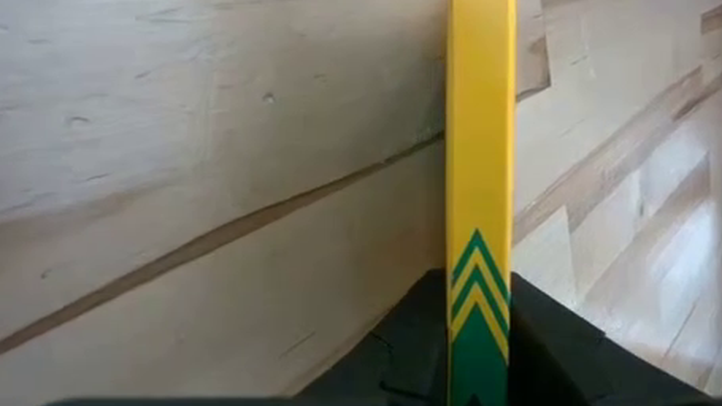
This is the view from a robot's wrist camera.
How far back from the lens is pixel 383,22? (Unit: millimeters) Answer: Around 118mm
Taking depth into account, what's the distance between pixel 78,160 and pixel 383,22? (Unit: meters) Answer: Around 0.069m
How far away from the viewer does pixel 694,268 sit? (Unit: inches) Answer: Around 12.0in
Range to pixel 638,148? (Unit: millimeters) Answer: Around 226mm
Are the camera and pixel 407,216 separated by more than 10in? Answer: No
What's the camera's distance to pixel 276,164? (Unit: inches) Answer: Around 4.1in
